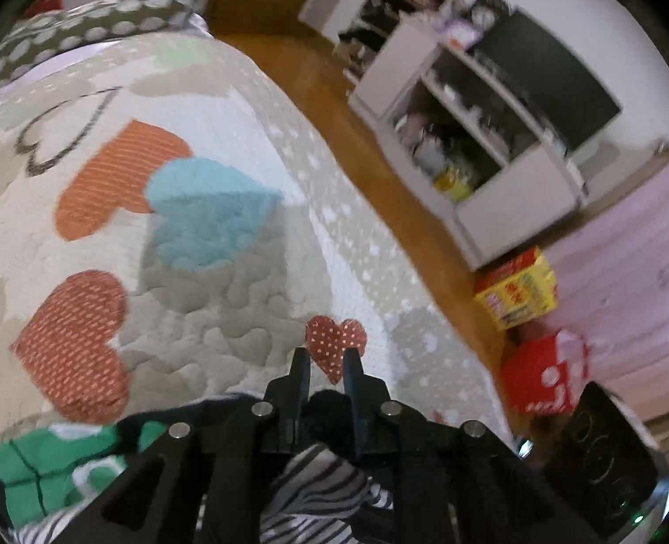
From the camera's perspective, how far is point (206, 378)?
0.418 ft

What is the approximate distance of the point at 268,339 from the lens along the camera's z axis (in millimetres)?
153

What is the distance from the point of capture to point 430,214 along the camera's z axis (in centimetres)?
124.9

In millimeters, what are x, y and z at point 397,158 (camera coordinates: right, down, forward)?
(322, -579, 1274)

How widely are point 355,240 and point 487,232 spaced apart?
111.5cm

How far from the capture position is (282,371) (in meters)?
0.15

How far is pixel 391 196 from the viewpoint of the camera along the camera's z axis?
1.17 m

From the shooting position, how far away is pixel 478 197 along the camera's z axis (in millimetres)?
1067

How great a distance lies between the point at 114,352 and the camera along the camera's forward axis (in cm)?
10.7

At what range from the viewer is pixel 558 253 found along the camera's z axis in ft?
3.02

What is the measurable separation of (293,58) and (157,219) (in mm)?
2085

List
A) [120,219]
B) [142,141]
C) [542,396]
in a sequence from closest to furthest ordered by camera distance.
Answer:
[120,219]
[142,141]
[542,396]

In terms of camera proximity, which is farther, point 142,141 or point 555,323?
point 555,323

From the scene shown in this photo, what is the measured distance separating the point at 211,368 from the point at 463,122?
1238mm

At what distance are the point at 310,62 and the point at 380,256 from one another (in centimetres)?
210.0

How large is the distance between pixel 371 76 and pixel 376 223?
4.593 ft

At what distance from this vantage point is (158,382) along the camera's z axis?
11.3cm

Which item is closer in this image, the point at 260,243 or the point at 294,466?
the point at 294,466

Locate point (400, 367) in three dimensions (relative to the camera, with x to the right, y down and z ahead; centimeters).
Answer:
(5.0, 7.1, 19.1)

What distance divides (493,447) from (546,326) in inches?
56.62

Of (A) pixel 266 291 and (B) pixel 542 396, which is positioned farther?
(B) pixel 542 396

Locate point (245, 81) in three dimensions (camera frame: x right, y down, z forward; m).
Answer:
(-0.105, -0.232, 0.254)

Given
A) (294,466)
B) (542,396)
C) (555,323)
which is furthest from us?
(555,323)
